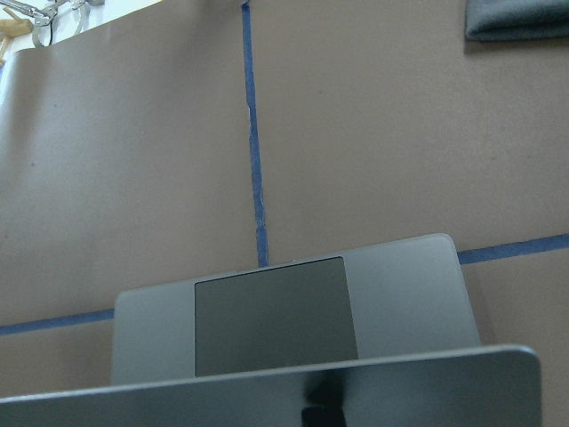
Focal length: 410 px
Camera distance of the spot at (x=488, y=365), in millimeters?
127 mm

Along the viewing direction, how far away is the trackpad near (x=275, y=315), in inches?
13.3 in

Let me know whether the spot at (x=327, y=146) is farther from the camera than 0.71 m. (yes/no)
No

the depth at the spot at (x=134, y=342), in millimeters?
371 mm

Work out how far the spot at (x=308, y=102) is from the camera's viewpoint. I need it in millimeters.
413 mm

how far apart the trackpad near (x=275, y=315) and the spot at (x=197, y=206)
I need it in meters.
0.141 m

